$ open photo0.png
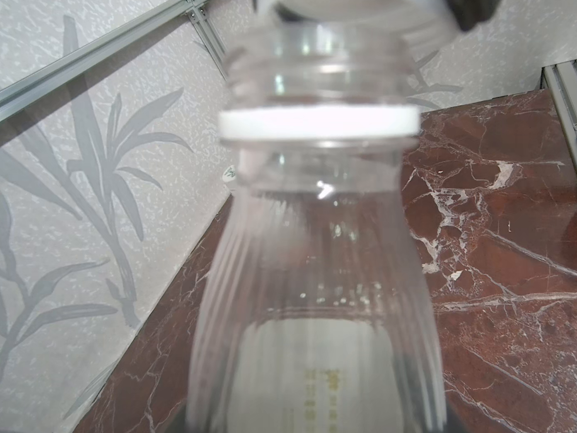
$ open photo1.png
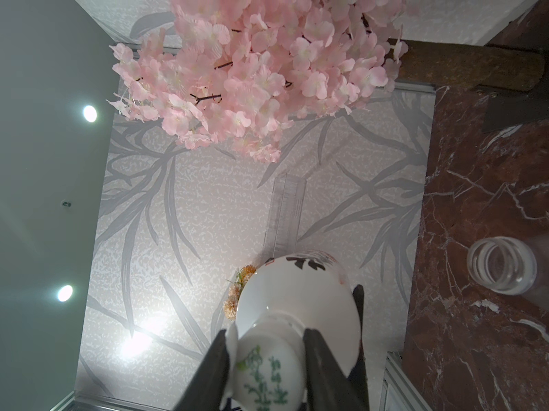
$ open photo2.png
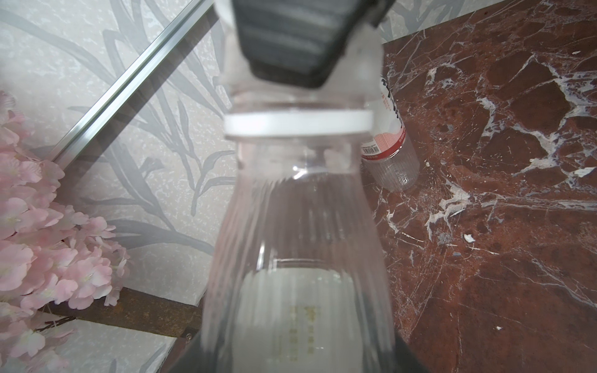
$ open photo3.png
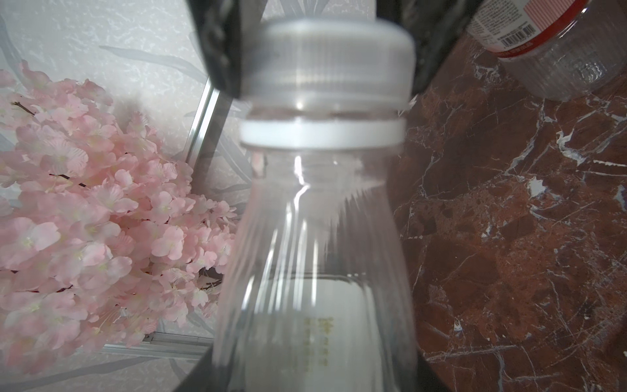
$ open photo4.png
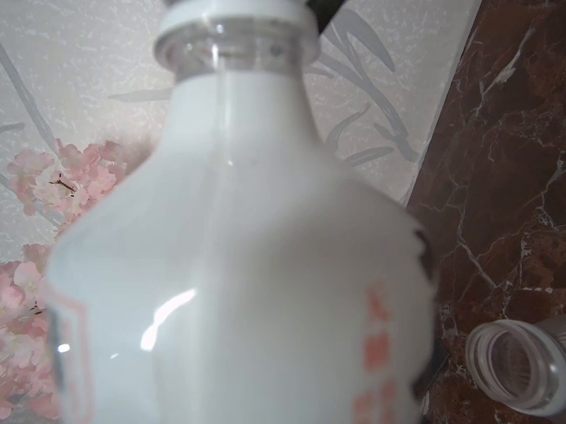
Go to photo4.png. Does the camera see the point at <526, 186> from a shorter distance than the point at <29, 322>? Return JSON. {"result": false}
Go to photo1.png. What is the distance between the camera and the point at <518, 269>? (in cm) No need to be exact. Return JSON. {"result_cm": 17}
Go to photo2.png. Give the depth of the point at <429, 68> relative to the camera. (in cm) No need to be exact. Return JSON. {"result_cm": 48}
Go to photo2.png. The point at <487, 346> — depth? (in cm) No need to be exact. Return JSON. {"result_cm": 22}
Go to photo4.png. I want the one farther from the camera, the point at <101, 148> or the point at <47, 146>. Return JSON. {"result": "point at <47, 146>"}
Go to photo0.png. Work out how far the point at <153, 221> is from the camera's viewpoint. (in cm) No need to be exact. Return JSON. {"result_cm": 66}
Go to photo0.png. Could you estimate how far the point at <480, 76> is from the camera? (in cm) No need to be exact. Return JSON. {"result_cm": 57}
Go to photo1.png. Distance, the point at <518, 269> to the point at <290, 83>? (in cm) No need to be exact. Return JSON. {"result_cm": 29}
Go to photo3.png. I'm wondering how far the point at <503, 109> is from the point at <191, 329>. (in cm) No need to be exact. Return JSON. {"result_cm": 77}
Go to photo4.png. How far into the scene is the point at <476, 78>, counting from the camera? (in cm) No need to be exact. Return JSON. {"result_cm": 46}
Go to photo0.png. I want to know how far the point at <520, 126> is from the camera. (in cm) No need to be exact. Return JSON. {"result_cm": 46}
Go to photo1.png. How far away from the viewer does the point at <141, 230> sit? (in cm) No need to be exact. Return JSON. {"result_cm": 71}
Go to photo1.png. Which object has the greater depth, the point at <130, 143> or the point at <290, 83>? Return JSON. {"result": "point at <130, 143>"}
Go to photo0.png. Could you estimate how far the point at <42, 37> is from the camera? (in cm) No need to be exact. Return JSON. {"result_cm": 51}
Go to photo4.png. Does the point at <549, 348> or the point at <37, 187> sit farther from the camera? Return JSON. {"result": "point at <37, 187>"}
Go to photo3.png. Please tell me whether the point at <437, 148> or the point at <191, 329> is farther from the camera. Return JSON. {"result": "point at <191, 329>"}
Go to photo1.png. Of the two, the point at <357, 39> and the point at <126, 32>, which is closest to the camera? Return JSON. {"result": "point at <357, 39>"}
